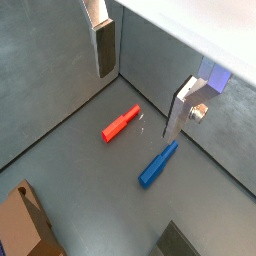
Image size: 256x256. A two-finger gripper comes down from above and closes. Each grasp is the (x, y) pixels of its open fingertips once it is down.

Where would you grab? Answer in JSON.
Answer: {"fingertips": [[115, 116], [128, 134]]}

